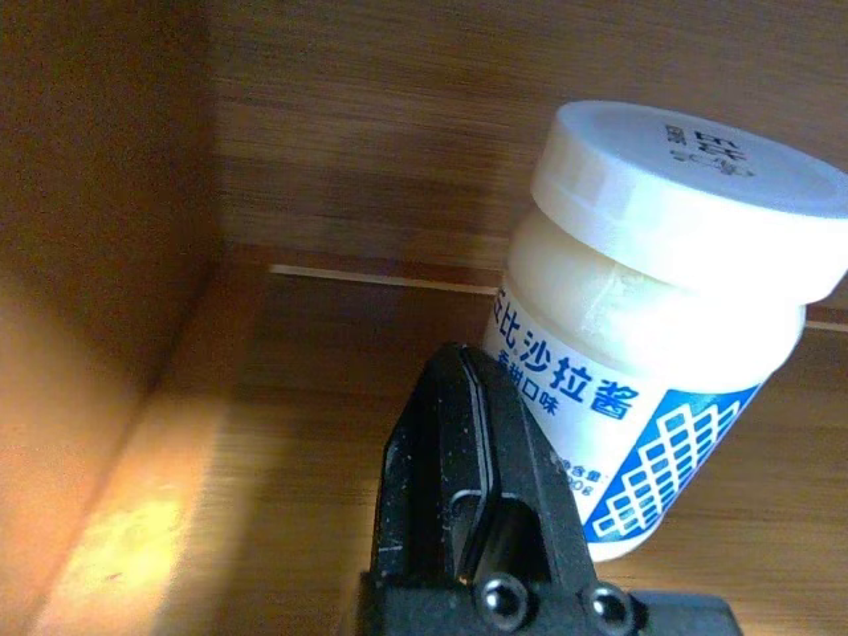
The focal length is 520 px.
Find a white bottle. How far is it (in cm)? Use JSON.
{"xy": [676, 248], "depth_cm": 7.7}
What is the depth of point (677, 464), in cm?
10.3
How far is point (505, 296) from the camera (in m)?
0.10
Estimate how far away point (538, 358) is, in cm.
9.9
